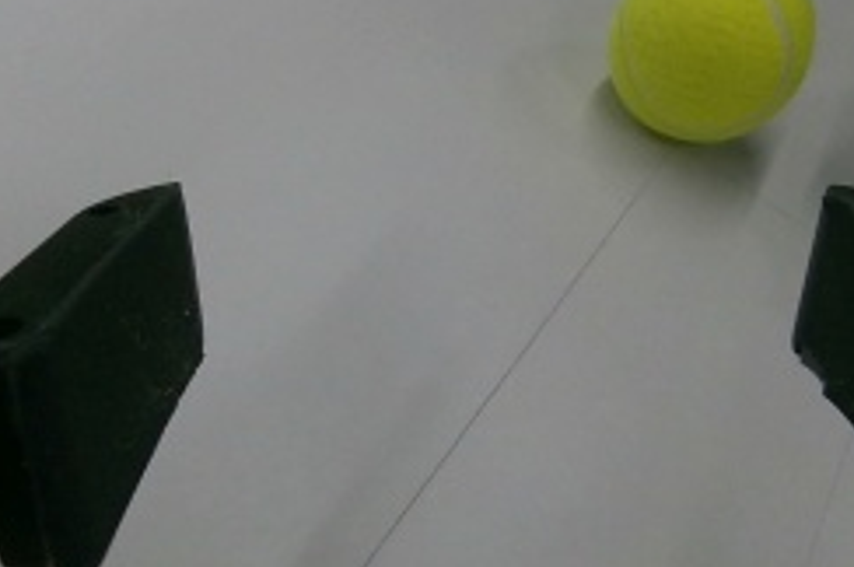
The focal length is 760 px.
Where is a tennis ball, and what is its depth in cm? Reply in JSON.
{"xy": [712, 26], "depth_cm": 23.2}
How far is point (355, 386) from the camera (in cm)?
19.7
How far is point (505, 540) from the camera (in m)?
0.183
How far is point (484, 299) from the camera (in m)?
0.222
